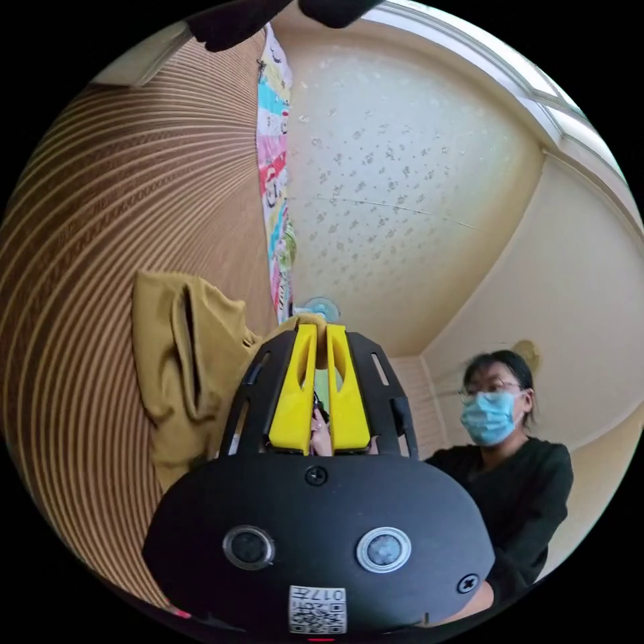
1. Range to the spot at [378, 267], in meters? A rough figure will do. Digits only.
1.8
2. Is the spot at [348, 293] out past 1m from the camera? Return a boolean.
True
3. How far does the spot at [469, 333] lie from the point of view of this shot, in meters? A rough figure will do. Digits only.
2.5
4. So how far away from us is the spot at [229, 221] in this picture, in meters? A rough figure will do. Digits only.
0.3
